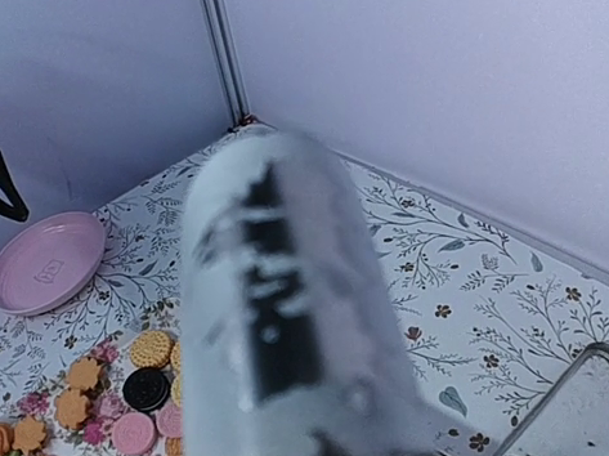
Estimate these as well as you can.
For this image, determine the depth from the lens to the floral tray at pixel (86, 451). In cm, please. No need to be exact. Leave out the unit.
33

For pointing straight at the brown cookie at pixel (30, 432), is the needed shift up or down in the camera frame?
down

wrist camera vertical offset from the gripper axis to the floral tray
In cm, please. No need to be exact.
27 down

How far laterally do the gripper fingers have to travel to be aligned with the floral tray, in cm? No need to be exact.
19 left

